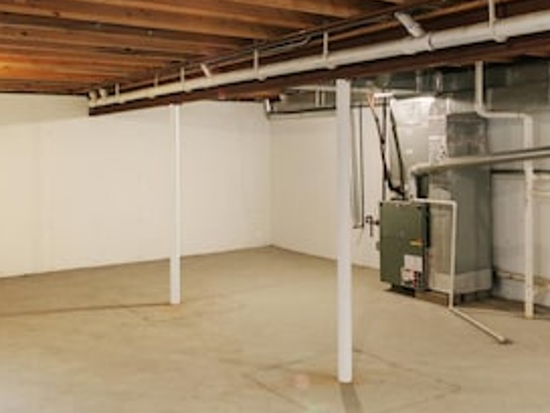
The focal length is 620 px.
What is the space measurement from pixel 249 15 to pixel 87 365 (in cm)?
245

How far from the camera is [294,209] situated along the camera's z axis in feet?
28.3

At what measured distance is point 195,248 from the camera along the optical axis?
27.6ft

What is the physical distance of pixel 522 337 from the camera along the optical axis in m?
4.59

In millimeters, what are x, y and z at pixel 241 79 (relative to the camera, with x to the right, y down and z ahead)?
(-246, -906, 4412)

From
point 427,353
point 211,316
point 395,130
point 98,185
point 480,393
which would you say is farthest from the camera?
point 98,185

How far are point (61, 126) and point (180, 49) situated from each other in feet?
12.0

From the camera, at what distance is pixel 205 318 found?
516 cm

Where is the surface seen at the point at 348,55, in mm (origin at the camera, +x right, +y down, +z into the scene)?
(407, -843, 3466)

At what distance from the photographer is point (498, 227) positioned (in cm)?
583

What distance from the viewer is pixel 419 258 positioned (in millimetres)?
5754

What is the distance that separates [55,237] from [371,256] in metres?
3.82

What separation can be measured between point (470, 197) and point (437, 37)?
289cm

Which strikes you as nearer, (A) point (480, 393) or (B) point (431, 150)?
(A) point (480, 393)

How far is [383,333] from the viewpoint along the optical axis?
4.72 metres

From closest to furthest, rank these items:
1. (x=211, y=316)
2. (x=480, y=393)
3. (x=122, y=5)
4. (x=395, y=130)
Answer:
(x=122, y=5) → (x=480, y=393) → (x=211, y=316) → (x=395, y=130)

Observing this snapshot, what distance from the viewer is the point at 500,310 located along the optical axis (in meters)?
5.34

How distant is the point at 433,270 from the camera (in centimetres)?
576

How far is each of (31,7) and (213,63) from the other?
1771mm

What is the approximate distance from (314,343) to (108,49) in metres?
2.58

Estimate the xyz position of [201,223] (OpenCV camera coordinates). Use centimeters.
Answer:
(-103, 24, 847)

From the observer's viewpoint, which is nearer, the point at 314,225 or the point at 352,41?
the point at 352,41

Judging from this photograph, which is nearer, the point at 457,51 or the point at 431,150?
the point at 457,51
